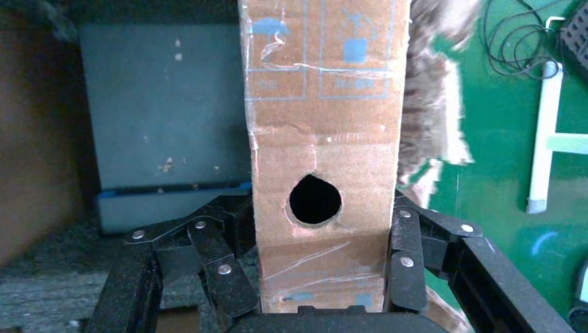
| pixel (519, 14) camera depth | 28 centimeters |
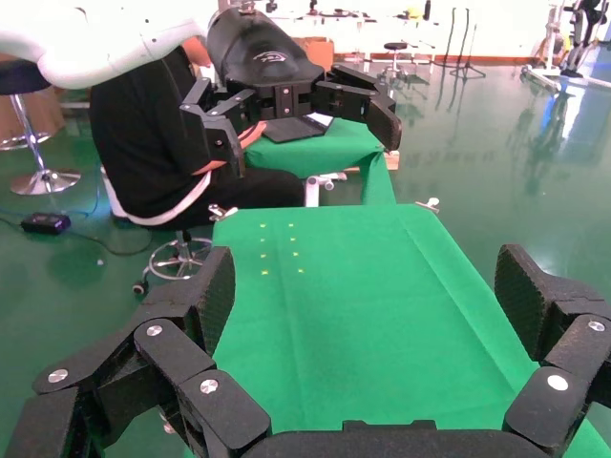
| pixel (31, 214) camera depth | 239 centimeters |
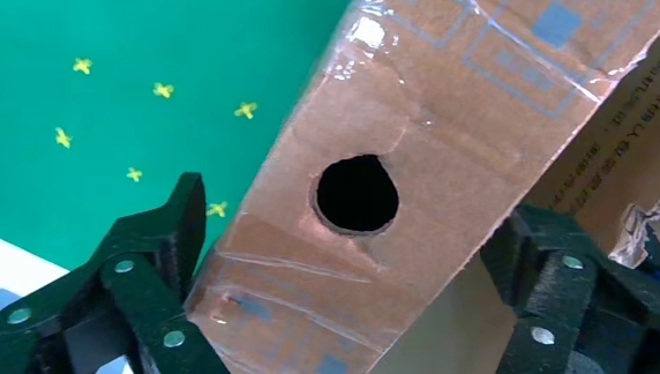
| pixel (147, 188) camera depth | 37 centimeters |
